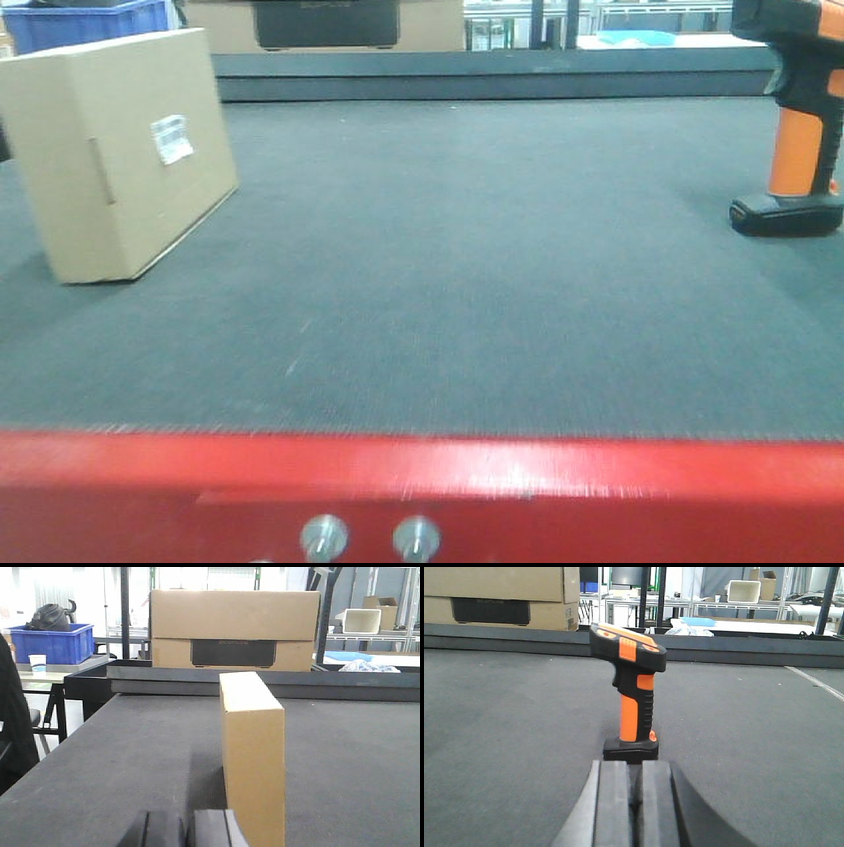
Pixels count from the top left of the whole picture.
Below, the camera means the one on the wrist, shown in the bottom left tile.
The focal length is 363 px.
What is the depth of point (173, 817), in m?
0.102
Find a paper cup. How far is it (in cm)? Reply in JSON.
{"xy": [38, 661], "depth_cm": 173.5}
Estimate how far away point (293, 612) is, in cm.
103.8
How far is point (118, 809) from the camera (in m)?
0.461
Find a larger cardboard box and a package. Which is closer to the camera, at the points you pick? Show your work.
Larger cardboard box: pixel (234, 631), depth ≈ 105.9 cm
Package: pixel (252, 753), depth ≈ 34.7 cm
Depths: 34.7 < 105.9
Answer: package
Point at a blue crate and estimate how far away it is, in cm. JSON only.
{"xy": [52, 641], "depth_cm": 182.8}
